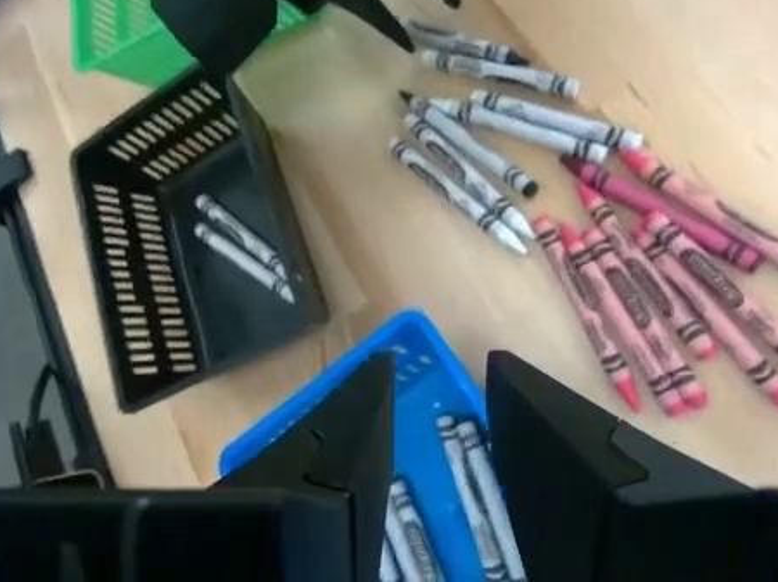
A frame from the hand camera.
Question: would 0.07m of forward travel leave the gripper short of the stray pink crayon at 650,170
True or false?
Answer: true

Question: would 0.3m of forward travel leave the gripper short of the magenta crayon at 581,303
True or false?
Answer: false

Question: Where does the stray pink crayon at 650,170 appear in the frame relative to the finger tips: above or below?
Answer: In the frame, the stray pink crayon at 650,170 is above the finger tips.

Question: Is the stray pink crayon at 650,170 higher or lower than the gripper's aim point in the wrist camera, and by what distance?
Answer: 0.014m up in the wrist view.

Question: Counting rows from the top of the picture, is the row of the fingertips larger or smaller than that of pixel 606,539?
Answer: The row number is smaller for the fingertips.

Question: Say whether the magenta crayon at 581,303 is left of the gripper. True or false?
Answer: false

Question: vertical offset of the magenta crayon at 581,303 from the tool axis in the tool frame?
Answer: It's 0.040m down in the gripper's frame.

